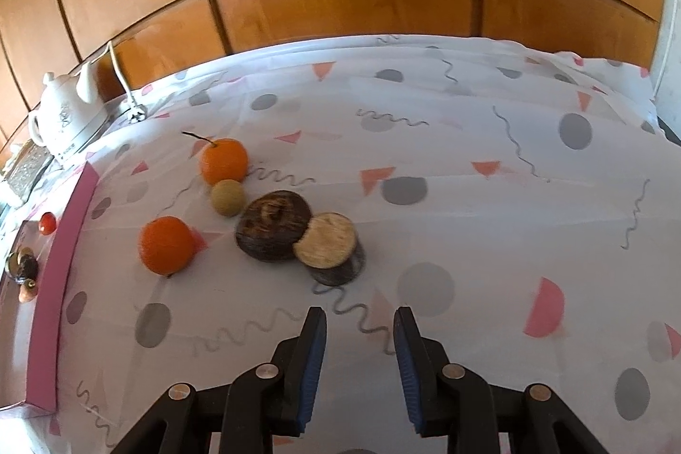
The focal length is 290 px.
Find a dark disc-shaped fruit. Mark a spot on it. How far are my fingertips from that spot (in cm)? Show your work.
Where the fingertips would meet: at (361, 318), depth ~ 12.9 cm
Dark disc-shaped fruit: at (272, 231), depth ~ 15.4 cm
Ahead = object depth - fingertip depth = 15.4 - 12.9 = 2.5 cm
Right of the fingertips ~ -4.8 cm
Down from the fingertips ~ -4.0 cm
Total distance = sqrt(ahead**2 + right**2 + down**2) = sqrt(2.5**2 + (-4.8)**2 + (-4.0)**2) = 6.7 cm
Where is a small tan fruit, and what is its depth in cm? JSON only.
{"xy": [228, 198], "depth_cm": 18.3}
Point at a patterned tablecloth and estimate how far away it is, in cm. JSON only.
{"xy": [461, 142], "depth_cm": 21.9}
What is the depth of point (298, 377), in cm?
7.6
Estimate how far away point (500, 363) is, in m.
0.116
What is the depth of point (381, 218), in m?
0.177
